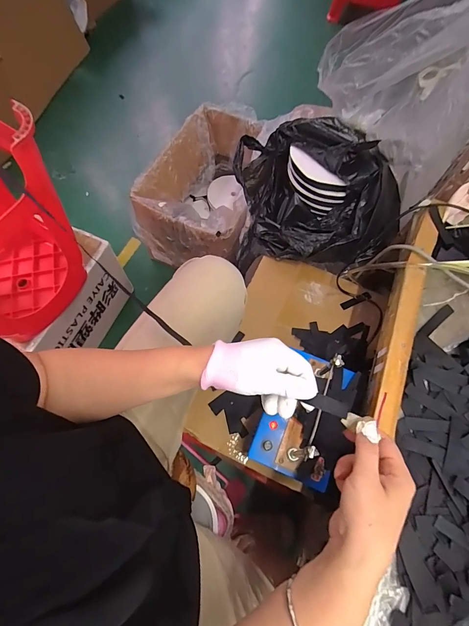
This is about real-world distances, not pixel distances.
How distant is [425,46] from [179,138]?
0.78 metres

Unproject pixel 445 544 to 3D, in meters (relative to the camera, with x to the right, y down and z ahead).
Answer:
(0.232, 0.255, 0.355)

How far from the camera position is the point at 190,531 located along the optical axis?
39.1cm

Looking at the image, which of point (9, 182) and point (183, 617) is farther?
point (9, 182)

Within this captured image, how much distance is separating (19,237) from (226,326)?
720 millimetres

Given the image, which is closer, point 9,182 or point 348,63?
point 348,63

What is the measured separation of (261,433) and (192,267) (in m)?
0.28

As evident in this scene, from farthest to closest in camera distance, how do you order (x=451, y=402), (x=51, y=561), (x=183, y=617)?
(x=451, y=402), (x=183, y=617), (x=51, y=561)

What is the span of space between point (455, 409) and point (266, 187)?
58.7 cm

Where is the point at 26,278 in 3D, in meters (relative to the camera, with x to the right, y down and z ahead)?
(-0.549, -0.091, 0.851)

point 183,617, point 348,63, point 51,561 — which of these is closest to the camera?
point 51,561

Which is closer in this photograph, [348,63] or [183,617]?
[183,617]

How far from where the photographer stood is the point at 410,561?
1.153 ft

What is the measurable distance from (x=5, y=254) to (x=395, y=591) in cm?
106.4

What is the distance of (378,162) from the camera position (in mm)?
692

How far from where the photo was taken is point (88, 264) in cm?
89.1

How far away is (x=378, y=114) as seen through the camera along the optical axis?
65.6 cm

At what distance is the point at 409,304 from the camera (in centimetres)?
45.2

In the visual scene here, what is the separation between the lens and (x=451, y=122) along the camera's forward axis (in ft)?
1.74

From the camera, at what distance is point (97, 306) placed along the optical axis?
1012mm

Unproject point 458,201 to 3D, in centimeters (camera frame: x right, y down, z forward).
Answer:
(37.3, -18.6, 53.5)

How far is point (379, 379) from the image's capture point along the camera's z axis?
0.42 metres

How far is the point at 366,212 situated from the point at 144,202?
635mm
